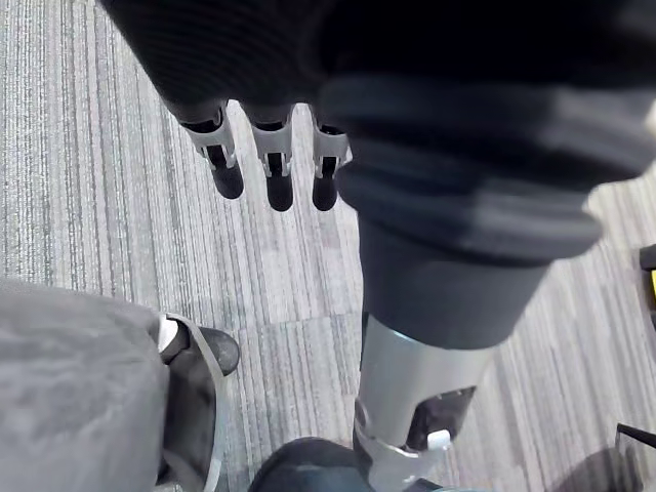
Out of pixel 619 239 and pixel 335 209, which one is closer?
pixel 335 209

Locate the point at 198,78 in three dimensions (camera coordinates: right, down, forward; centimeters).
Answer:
(-3.2, -4.1, 7.3)

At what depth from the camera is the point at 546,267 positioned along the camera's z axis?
0.214ft

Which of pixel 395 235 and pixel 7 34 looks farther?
pixel 7 34

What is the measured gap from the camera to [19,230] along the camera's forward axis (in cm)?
34.8

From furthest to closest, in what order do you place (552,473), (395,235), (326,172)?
1. (552,473)
2. (326,172)
3. (395,235)

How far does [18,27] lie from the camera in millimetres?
383

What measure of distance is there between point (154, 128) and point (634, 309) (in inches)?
52.21

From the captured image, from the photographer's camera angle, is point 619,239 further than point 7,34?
Yes

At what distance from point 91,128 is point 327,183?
1.357 ft

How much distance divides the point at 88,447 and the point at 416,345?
0.468ft

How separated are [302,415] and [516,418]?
455 millimetres

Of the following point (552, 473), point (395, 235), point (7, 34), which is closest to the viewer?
point (395, 235)

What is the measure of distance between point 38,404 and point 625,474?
1.182m

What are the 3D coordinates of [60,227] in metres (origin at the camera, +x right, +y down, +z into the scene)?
(-0.322, -0.033, 0.366)

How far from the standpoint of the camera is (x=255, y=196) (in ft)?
1.564

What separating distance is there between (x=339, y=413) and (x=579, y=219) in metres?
0.475

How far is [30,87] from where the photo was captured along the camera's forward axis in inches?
14.93

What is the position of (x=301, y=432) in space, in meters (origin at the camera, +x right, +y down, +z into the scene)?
(-0.047, 0.247, 0.437)

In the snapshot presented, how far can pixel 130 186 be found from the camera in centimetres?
40.6

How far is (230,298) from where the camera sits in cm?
43.4

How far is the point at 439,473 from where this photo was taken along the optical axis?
0.516 m

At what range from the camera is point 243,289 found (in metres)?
0.444
